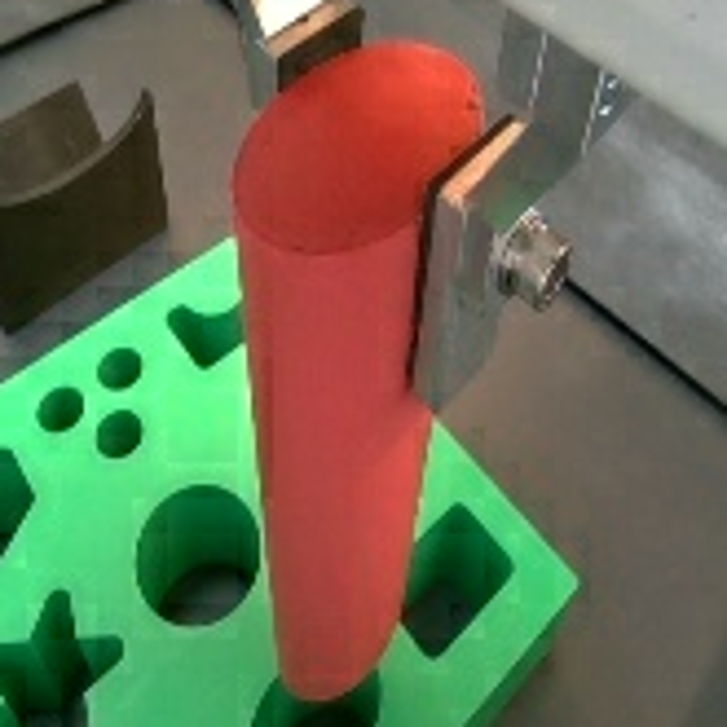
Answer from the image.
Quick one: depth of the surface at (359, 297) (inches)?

4.8 inches

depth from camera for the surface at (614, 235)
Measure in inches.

17.5 inches

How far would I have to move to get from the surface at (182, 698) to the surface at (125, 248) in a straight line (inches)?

10.4 inches

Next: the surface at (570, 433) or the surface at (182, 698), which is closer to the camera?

the surface at (182, 698)

